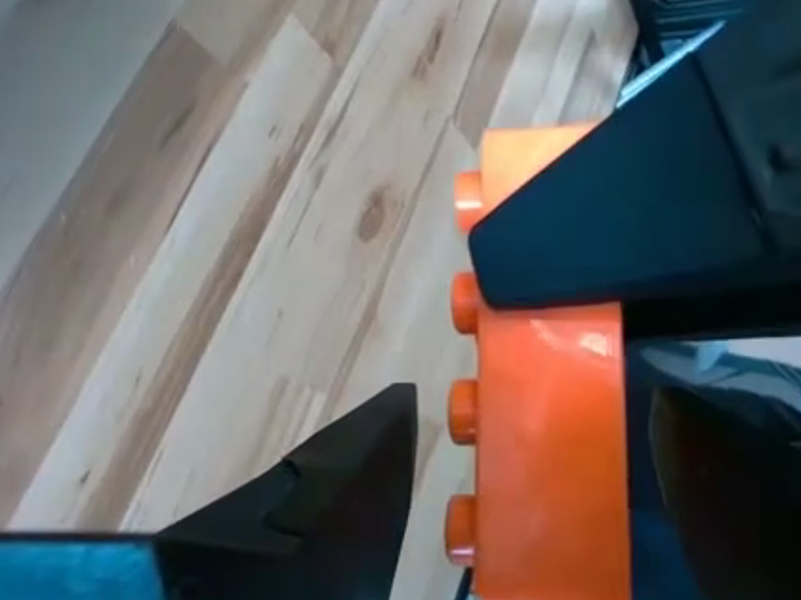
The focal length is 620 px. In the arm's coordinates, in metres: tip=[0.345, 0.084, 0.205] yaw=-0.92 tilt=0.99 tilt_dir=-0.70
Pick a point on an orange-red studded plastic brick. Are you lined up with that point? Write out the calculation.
Orange-red studded plastic brick: at (536, 532)
Where the gripper would land if lowered vertically: (31, 305)
Gap right in the picture ~ -0.018 m (as if seen from straight overhead; perspective puts the point's pixel right of the landing spot)
Gap up in the picture ~ -0.011 m
Picture right, in the arm's axes = (cos(yaw), sin(yaw)) = (cos(-0.92), sin(-0.92)) = (0.606, -0.796)
Picture up, in the arm's axes = (-sin(yaw), cos(yaw)) = (0.796, 0.606)
Move = gap right * picture right + gap up * picture up = -0.018 * (0.606, -0.796) + (-0.011) * (0.796, 0.606) = (-0.020, 0.008) m
New position = tip + move = (0.345, 0.084) + (-0.020, 0.008) = (0.325, 0.092) m
Distance to move = sqrt((-0.020)**2 + 0.008**2) = 0.022 m
Lined up (within 0.02 m)? 0.022 >= 0.02, so no
